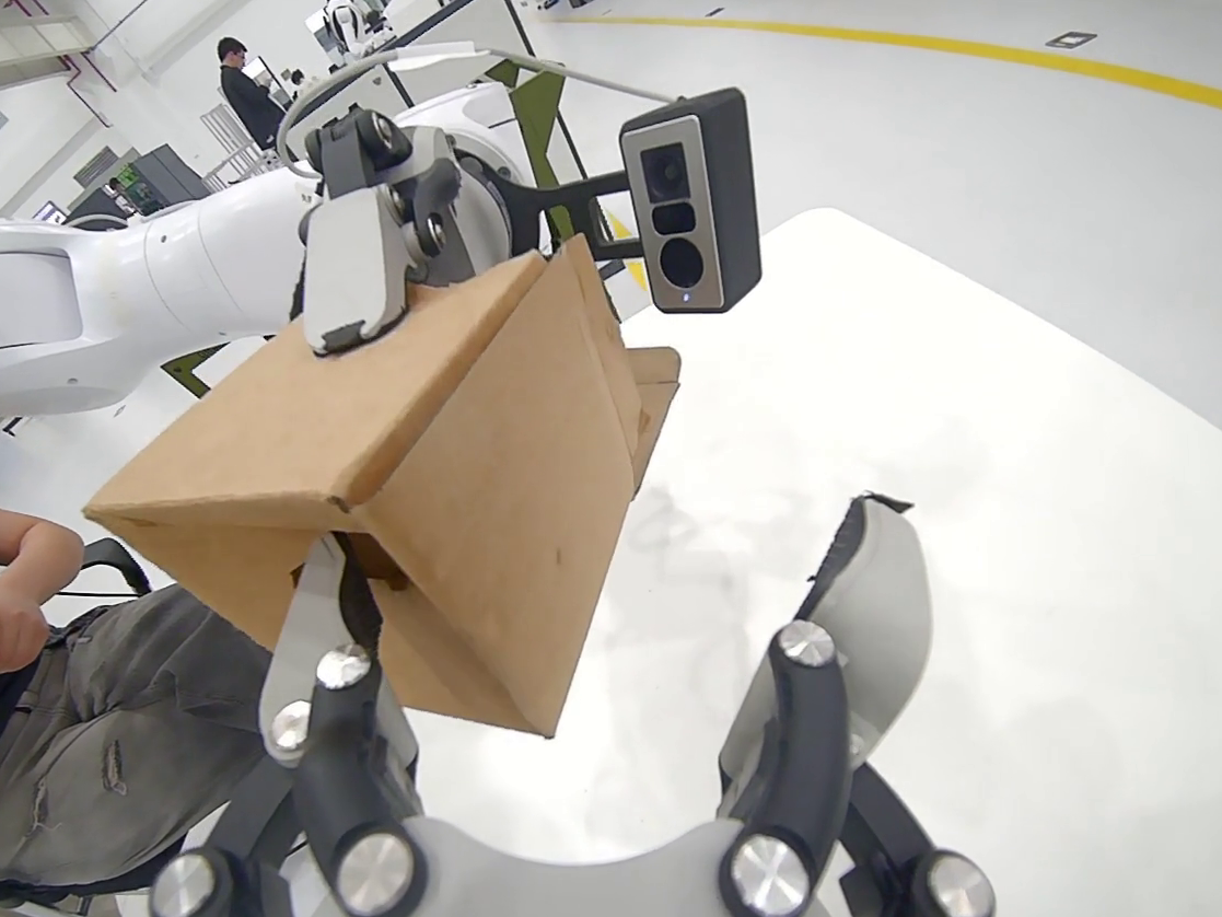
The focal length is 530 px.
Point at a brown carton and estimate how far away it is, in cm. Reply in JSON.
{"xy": [480, 445], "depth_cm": 11.1}
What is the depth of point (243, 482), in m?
0.093
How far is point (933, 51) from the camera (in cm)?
150.1
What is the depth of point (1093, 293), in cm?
91.3
